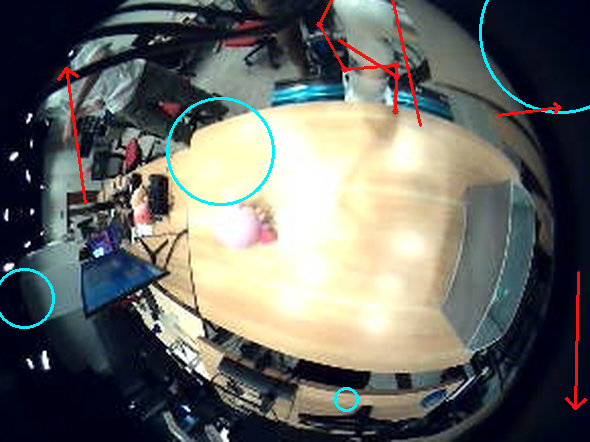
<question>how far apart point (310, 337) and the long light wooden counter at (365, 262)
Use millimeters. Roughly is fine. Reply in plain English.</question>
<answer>roughly 278 mm</answer>
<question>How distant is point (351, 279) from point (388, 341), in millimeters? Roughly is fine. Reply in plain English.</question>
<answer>Somewhere around 241 mm.</answer>
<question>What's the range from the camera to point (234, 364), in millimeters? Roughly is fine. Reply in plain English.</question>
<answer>Maybe 367 mm.</answer>
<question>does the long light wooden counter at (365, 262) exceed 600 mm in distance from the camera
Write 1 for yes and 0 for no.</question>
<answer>0</answer>
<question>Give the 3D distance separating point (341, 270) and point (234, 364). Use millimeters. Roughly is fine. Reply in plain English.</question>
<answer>501 mm or so.</answer>
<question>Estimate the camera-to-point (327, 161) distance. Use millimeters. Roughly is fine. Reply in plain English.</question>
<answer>The camera is 335 mm from point (327, 161).</answer>
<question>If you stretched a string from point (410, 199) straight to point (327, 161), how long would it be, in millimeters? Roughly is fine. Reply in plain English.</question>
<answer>I get 201 mm.</answer>
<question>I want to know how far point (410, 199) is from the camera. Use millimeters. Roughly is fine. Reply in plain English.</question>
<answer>It's about 292 mm away.</answer>
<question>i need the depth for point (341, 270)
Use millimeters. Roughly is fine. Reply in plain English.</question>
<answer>It's about 342 mm away.</answer>
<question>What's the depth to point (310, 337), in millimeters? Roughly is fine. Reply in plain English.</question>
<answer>It's roughly 375 mm from the lens.</answer>
